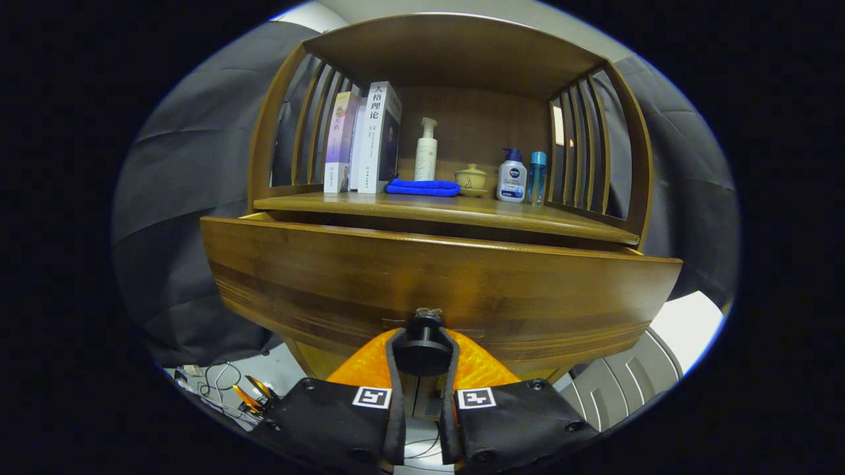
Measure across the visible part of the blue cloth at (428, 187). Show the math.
True span ≈ 13.2 cm
Endpoints: (387, 186), (459, 189)
Apparent span = √((459 - 387)² + (189 - 186)²) = 72 px
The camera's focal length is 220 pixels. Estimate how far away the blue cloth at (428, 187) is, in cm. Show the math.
Distance = focal length · true span / apparent span = 220 · 13.2 / 72 = 40.3 cm
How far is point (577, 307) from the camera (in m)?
0.126
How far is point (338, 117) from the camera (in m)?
0.301
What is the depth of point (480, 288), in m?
0.129
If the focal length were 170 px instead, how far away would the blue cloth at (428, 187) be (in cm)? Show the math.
Distance = focal length · true span / apparent span = 170 · 13.2 / 72 = 31.2 cm
